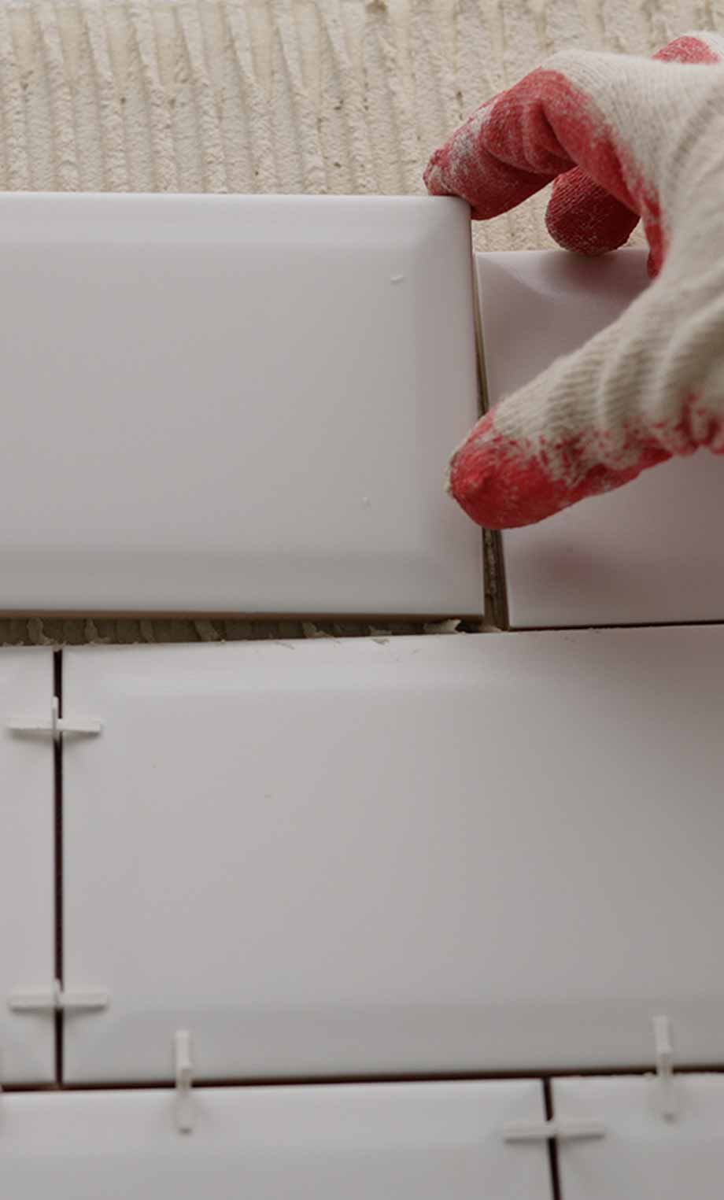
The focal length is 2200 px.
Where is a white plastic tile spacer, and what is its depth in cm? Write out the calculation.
Position in the image: (182, 1080)
Edge pixels: (182, 1030), (185, 1131)
Apparent size = √((185 − 182)² + (1131 − 1030)²) = 101 px
Actual size ≈ 2.2 cm
Depth = focal length × actual size ÷ apparent size = 2200 × 2.2 ÷ 101 = 47.9 cm
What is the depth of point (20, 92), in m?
0.599
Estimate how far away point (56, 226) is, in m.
0.519
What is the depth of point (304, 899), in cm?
48.4
